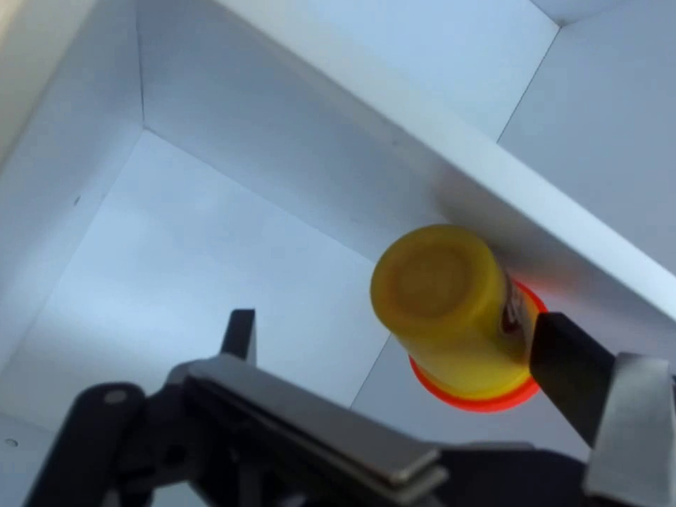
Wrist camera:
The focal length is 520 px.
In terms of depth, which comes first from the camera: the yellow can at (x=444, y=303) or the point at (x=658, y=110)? The yellow can at (x=444, y=303).
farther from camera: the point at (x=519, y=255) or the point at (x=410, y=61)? The point at (x=410, y=61).
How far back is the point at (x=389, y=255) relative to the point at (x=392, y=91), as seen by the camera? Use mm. 64 mm.
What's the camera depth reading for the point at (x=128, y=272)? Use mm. 344 mm.
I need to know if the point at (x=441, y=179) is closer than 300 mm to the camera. Yep.
